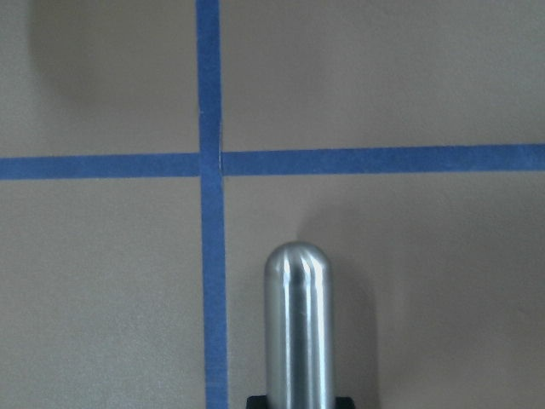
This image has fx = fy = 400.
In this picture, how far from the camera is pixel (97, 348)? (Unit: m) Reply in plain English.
The distance from the camera to pixel (97, 348) is 0.176 meters.

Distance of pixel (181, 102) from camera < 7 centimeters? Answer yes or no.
No.

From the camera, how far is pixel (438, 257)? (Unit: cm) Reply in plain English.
Pixel (438, 257) is at a depth of 15.2 centimeters.

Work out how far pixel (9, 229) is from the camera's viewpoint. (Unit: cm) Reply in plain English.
Measured from the camera, pixel (9, 229) is 17.9 centimeters away.

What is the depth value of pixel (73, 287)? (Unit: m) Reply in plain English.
The estimated depth of pixel (73, 287) from the camera is 0.176 meters.

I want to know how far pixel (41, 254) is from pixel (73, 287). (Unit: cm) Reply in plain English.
The Euclidean distance from pixel (41, 254) to pixel (73, 287) measures 2.1 centimeters.

